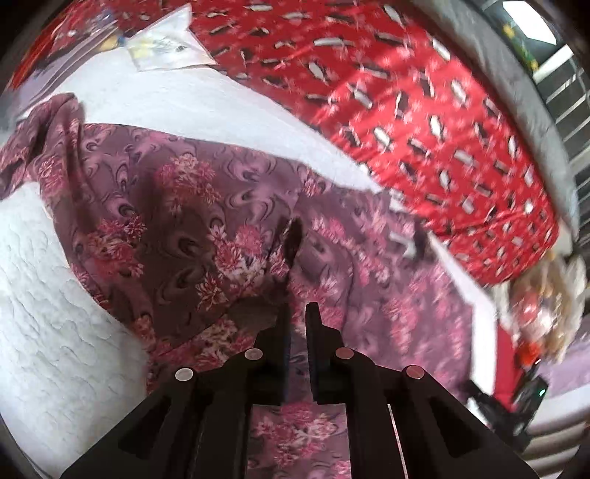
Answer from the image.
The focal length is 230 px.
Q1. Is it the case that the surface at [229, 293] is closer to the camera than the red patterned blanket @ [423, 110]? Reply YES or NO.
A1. YES

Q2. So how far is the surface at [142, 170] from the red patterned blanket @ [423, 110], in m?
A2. 0.390 m

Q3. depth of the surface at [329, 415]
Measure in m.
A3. 0.140 m

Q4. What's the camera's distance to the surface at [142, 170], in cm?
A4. 14.5 cm

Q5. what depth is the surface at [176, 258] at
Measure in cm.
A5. 13.8 cm

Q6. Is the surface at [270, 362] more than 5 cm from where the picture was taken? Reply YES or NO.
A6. YES

